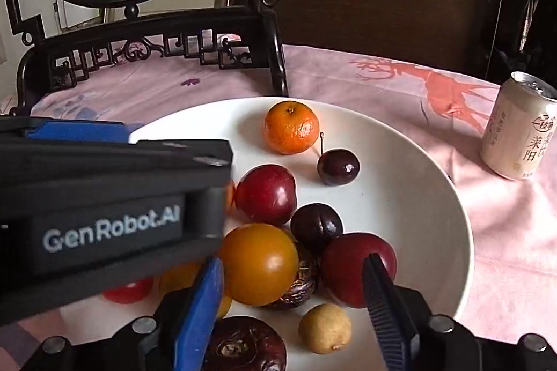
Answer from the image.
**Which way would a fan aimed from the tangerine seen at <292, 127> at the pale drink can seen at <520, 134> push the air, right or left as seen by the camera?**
right

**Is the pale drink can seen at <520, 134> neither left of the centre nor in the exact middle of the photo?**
yes

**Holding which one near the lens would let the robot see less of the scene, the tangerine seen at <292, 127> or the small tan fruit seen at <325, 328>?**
the tangerine

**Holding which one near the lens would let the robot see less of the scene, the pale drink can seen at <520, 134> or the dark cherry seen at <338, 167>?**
the pale drink can

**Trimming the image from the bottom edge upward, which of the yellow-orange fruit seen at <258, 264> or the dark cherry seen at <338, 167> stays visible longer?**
the dark cherry

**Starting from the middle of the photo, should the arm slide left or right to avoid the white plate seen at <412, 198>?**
left

